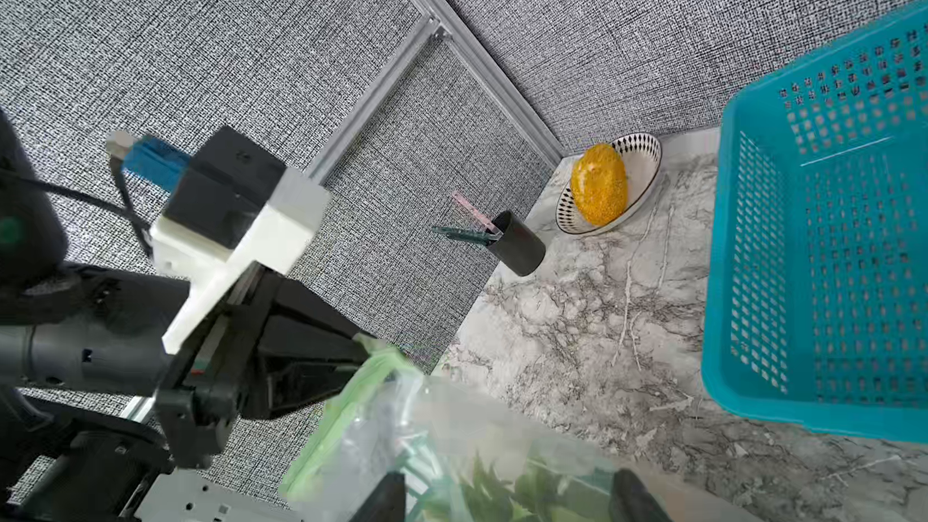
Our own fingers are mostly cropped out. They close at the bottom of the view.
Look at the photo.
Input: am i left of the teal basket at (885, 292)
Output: yes
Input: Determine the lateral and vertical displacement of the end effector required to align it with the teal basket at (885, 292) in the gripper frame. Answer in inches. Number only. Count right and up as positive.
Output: 12.5, -2.6
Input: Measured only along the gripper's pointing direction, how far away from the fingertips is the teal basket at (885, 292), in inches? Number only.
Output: 8.8
